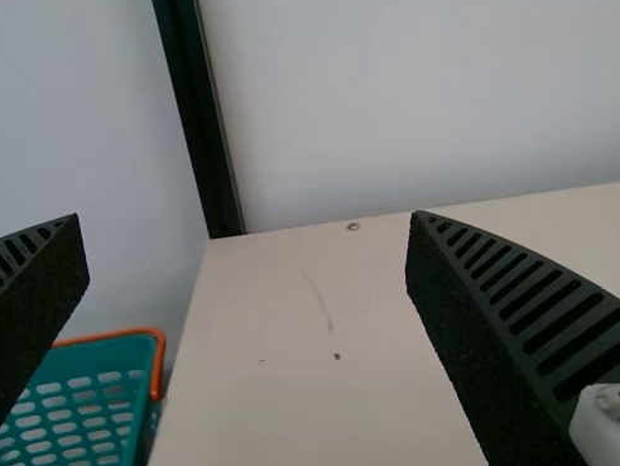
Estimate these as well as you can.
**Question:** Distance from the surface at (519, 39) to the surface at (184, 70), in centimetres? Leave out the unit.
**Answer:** 35.4

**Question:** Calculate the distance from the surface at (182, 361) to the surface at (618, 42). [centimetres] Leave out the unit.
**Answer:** 55.2

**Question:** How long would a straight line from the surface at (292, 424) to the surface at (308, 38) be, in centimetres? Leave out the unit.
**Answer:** 38.1

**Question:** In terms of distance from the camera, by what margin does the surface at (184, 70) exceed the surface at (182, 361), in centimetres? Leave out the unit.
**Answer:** 9.6

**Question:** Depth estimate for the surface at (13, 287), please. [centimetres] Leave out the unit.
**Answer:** 9.6

